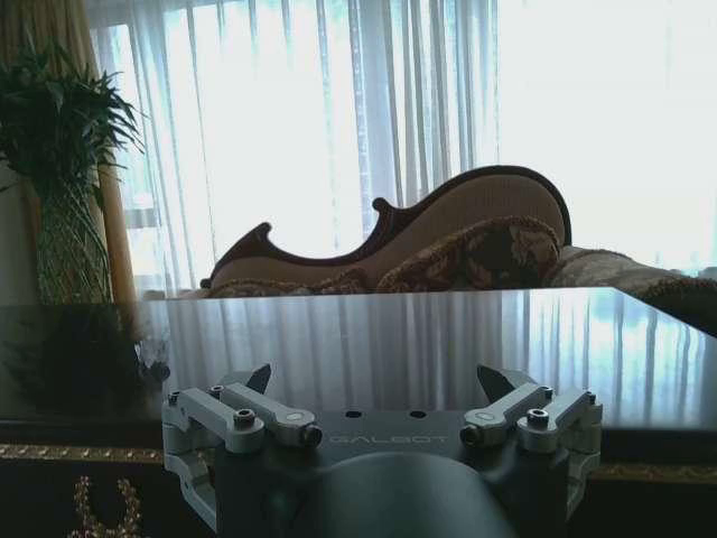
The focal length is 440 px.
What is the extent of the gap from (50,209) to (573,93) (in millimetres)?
2678

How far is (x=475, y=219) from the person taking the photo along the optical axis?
182.0 centimetres

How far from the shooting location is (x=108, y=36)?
261.5 centimetres

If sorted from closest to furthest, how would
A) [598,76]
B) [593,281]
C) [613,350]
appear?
[613,350] → [593,281] → [598,76]

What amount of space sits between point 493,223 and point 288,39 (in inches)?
65.30

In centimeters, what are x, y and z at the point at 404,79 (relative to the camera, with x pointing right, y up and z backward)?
(27.7, 107.5, -242.8)

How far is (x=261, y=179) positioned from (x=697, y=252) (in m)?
2.465

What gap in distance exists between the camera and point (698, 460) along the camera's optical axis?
10.80 inches

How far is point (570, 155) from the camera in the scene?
2.379 metres

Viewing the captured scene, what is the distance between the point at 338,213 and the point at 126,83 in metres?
1.532

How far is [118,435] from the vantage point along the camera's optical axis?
34.9 cm

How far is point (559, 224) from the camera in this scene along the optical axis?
71.24 inches

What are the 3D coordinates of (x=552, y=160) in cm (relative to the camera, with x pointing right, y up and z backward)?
(108.5, 61.2, -239.6)

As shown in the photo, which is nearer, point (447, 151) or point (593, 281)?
point (593, 281)

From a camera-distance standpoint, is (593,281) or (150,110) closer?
(593,281)

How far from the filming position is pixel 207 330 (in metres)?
0.578

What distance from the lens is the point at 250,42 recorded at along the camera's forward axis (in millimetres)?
2495
